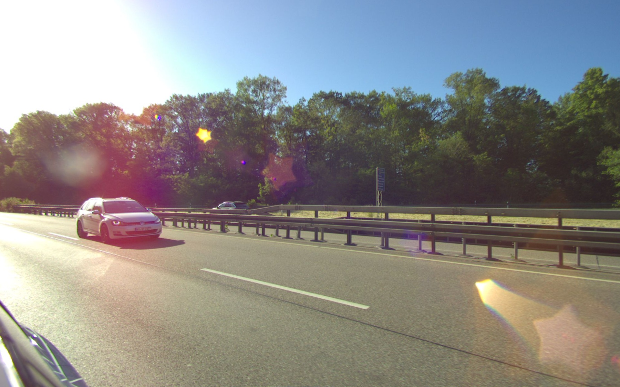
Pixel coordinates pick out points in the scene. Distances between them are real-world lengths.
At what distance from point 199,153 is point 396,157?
151 ft

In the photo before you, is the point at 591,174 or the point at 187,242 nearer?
the point at 187,242

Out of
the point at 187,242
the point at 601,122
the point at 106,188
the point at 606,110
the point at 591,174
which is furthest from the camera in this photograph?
the point at 106,188

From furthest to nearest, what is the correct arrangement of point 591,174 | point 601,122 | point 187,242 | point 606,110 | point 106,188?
point 106,188
point 606,110
point 601,122
point 591,174
point 187,242

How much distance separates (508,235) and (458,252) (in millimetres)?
4445

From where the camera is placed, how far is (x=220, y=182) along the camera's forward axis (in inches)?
3015

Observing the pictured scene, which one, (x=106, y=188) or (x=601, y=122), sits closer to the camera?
(x=601, y=122)

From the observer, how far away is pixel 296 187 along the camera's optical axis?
185ft

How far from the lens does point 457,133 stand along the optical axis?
177ft

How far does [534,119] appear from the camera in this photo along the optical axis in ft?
189

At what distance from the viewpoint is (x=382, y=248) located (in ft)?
40.4

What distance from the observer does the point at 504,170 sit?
6254cm

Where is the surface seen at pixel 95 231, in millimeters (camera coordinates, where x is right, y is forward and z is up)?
(-7675, 11789, -1393)

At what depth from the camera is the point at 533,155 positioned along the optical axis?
60.9m

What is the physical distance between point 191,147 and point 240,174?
1339cm

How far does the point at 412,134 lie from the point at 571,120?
29306 millimetres

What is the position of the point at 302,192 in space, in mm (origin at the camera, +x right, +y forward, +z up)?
(-501, 56164, -1)

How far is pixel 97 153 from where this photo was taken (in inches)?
3058

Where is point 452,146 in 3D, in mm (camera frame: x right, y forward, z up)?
(24142, 52906, 7311)

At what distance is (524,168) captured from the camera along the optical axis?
6524cm

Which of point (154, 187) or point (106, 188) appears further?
point (106, 188)

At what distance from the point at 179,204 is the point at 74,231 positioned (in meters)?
53.5

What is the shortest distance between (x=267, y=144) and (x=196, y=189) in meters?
17.5
